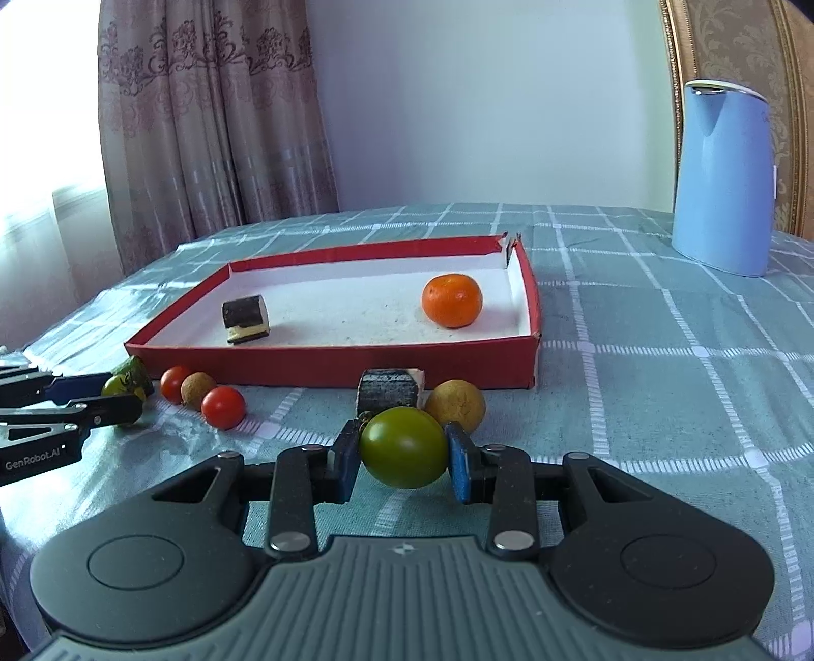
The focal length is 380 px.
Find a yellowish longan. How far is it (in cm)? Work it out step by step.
Position in the image: (457, 403)
Edge pixels: (431, 391), (483, 419)
Size in the image = √((483 − 431)² + (419 − 391)²) = 59 px
True size ≈ 2.9 cm
Depth = focal length × true size ÷ size in the image = 380 × 2.9 ÷ 59 = 18.7 cm
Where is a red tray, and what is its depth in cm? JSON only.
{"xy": [326, 364], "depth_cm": 22.1}
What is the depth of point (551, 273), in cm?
35.0
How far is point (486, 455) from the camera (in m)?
0.099
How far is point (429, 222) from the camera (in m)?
0.577
